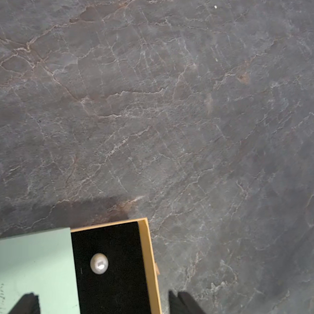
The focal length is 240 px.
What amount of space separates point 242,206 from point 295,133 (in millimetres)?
147

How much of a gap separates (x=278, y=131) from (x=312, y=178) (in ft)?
0.253

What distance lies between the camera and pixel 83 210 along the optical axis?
0.203 m

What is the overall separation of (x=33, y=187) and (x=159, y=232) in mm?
125

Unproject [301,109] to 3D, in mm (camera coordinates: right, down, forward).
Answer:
(198, -61, 411)

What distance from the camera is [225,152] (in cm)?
31.1

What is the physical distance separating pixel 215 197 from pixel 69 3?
244mm

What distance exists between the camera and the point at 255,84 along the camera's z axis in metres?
0.368

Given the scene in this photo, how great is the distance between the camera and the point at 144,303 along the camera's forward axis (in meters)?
0.190

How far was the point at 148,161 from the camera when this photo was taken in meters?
0.251

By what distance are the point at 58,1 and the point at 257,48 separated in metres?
0.276

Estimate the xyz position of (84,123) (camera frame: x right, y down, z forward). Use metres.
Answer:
(-0.068, -0.029, 0.222)

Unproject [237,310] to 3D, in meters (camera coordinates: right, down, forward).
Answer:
(0.079, 0.148, 0.270)

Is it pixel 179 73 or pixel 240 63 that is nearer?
pixel 179 73

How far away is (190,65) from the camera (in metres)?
0.312

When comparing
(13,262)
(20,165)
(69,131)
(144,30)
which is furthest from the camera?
(144,30)

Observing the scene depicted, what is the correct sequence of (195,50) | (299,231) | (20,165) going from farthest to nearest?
(299,231) > (195,50) > (20,165)

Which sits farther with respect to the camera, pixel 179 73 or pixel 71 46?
pixel 179 73

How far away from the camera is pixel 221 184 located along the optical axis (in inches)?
11.68

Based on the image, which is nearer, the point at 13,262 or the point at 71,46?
the point at 13,262

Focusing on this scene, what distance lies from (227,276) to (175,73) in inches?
8.38

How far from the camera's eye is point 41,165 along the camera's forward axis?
19.1 centimetres

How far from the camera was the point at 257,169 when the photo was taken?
1.094ft
